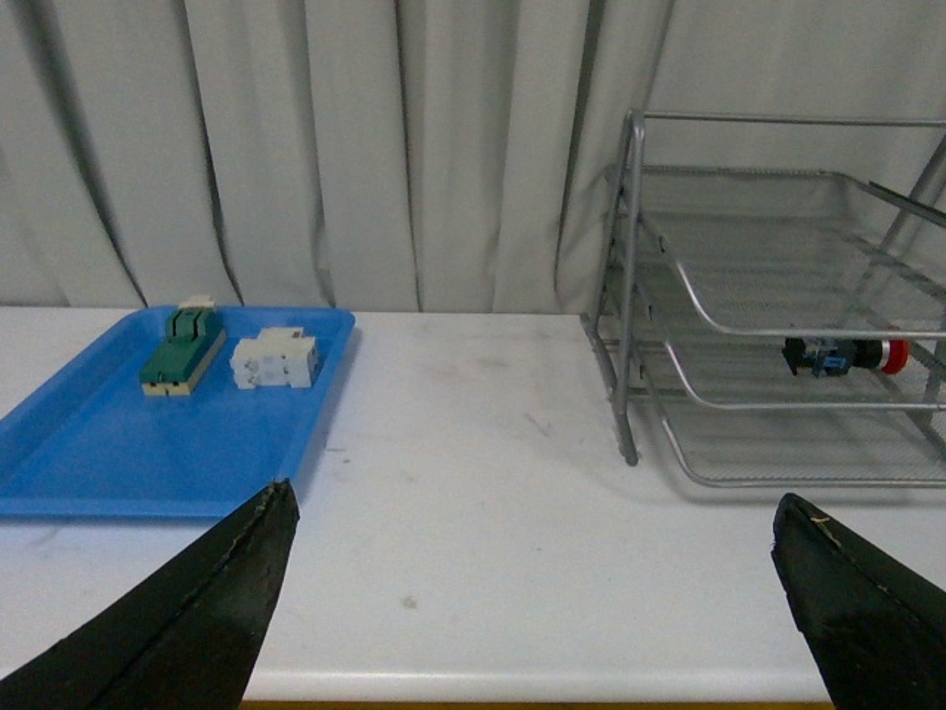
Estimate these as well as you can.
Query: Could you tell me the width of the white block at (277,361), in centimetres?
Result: The true width of the white block at (277,361) is 8.4 centimetres.
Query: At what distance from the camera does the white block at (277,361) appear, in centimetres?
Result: The estimated depth of the white block at (277,361) from the camera is 59.1 centimetres.
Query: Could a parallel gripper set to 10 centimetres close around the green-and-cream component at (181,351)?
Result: Yes
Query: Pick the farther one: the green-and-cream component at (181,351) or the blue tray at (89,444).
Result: Out of the green-and-cream component at (181,351) and the blue tray at (89,444), the one further from the camera is the green-and-cream component.
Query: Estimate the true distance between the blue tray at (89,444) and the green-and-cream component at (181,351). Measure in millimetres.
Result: distance from the blue tray at (89,444) to the green-and-cream component at (181,351) is roughly 128 millimetres
